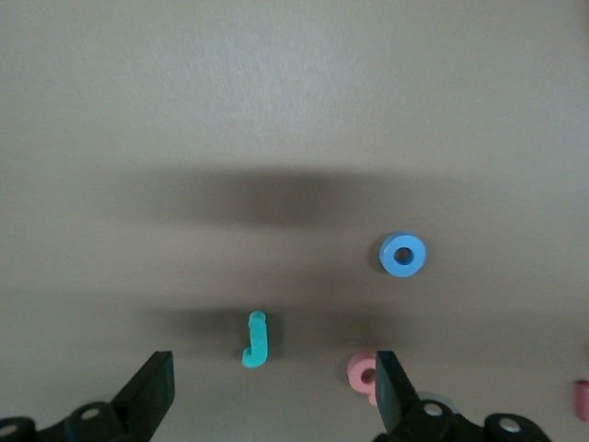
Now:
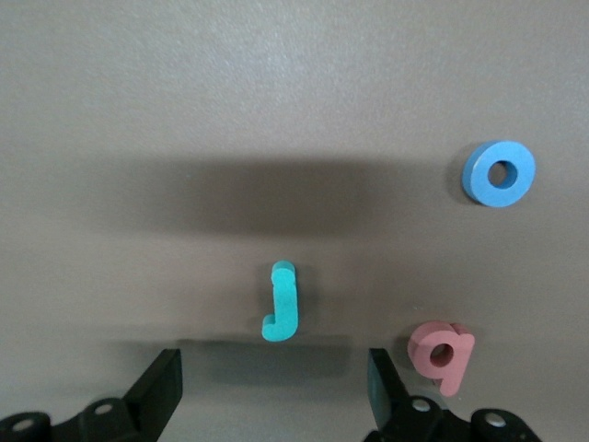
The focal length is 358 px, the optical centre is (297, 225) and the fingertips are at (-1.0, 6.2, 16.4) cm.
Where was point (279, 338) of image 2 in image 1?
[254, 364]
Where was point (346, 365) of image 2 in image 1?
[303, 384]
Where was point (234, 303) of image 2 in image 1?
[222, 340]
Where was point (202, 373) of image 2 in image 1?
[190, 390]
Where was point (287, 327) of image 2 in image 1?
[260, 357]
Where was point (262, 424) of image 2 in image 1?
[242, 427]
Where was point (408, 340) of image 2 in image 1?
[346, 365]
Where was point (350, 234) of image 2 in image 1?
[303, 292]
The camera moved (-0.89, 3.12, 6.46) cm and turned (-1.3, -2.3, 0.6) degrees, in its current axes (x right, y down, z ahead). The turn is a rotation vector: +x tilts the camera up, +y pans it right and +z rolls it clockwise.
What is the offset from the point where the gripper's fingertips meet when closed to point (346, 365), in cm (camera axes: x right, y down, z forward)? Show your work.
Same point in image 1: (303, 384)
Lens distortion: small
Without the rotation = (303, 384) rotated by (1.3, 2.3, -0.6) degrees = (319, 374)
Shift in x = 319 - 346 = -27 px
Pixels from centre = 319 - 297 = 22 px
Depth = (focal length * move right - pixels from centre * move ahead) / shift = (358 * (-0.89) - 22 * 6.46) / (-27) = (-318.62 - 142.12) / (-27) = -460.74 / (-27) = 17.1 cm
Right of the camera = (x - centre x) * depth / focal length = (346 - 297) * 17.1 / 358 = 2.3 cm
Down from the camera = (y - centre y) * depth / focal length = (365 - 225) * 17.1 / 358 = 6.7 cm
From the fingertips = (right, down, depth) - fingertips = (2.3, 6.7, 17.1) - (-1.0, 6.2, 16.4) = (3.3, 0.5, 0.7) cm
Would closing now pinch that exact spot? maybe
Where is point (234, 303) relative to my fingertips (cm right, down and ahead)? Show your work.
Same point in image 1: (222, 340)
Lens distortion: small
Without the rotation = (222, 340) rotated by (1.3, 2.3, -0.6) degrees = (238, 331)
Shift in y = 331 - 303 = 28 px
Pixels from centre = 331 - 225 = 106 px
Depth = (focal length * move down - pixels from centre * move ahead) / shift = (358 * 3.12 - 106 * 6.46) / 28 = (1116.96 - 684.76) / 28 = 432.2 / 28 = 15.4 cm
Right of the camera = (x - centre x) * depth / focal length = (234 - 297) * 15.4 / 358 = -2.7 cm
Down from the camera = (y - centre y) * depth / focal length = (303 - 225) * 15.4 / 358 = 3.4 cm
From the fingertips = (right, down, depth) - fingertips = (-2.7, 3.4, 15.4) - (-1.0, 6.2, 16.4) = (-1.7, -2.8, -1.0) cm
Would closing now pinch that exact spot? no
